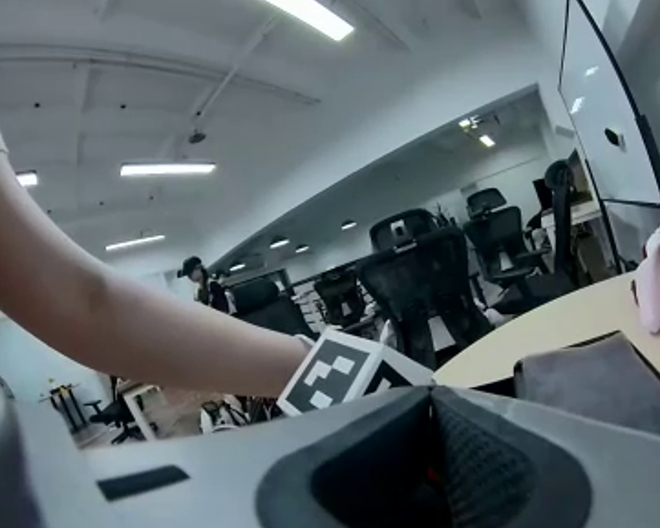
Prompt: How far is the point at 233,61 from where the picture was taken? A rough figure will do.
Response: 278 cm

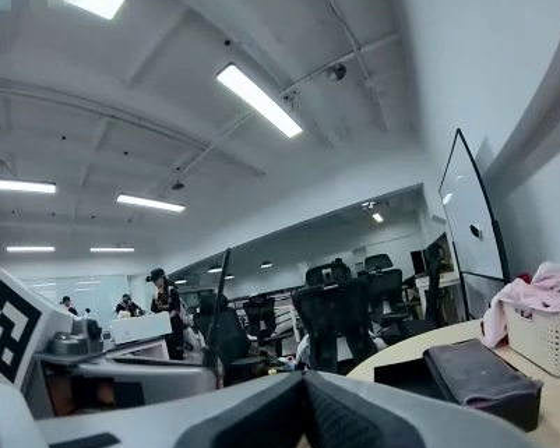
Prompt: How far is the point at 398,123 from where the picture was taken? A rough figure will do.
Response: 290 cm

